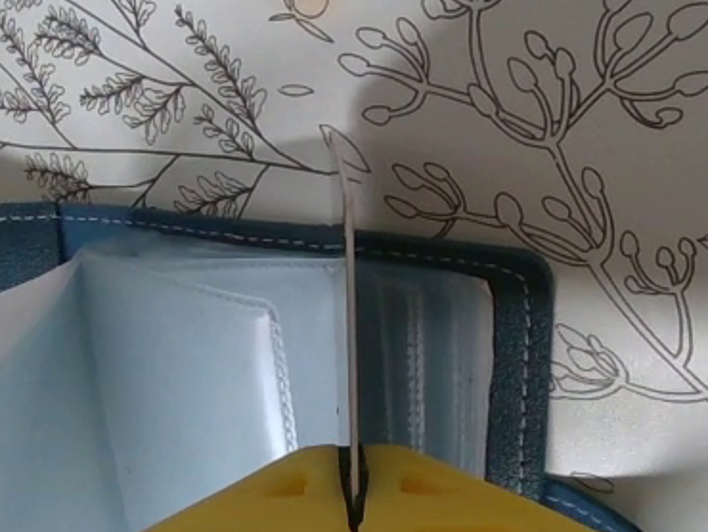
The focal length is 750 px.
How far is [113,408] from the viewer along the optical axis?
0.497 ft

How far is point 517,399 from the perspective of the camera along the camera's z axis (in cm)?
12.6

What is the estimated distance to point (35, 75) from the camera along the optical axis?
153mm

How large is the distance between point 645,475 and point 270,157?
82 millimetres

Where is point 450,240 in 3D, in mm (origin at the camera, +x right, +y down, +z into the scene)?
(16, -4, 124)

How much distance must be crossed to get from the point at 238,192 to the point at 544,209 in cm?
5.7

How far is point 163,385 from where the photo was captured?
0.476 ft

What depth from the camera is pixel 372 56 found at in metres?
0.12

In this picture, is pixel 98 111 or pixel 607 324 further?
pixel 98 111

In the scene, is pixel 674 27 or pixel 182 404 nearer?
pixel 674 27

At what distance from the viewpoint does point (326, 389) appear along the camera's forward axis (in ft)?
0.43

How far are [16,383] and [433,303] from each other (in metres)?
0.08

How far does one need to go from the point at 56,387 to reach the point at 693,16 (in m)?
0.12

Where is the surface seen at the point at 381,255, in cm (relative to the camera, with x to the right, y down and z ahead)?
(0.5, -0.2, 12.9)

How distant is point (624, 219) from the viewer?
0.365ft

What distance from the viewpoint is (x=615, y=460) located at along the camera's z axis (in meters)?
0.12

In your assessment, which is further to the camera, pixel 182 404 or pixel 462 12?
pixel 182 404
